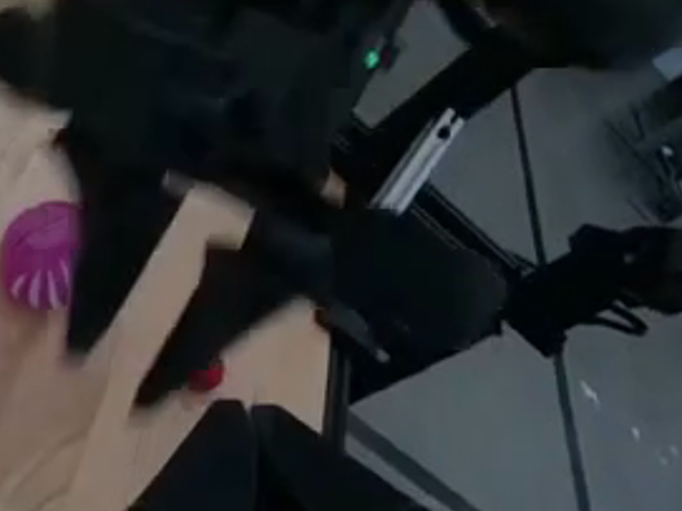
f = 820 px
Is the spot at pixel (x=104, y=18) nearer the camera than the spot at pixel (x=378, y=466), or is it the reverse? The spot at pixel (x=104, y=18).
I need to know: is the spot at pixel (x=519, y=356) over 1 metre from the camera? Yes.
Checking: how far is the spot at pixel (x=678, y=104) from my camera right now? 6.7 metres.
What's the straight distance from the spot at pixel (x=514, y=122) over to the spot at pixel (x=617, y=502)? 2.3 metres.
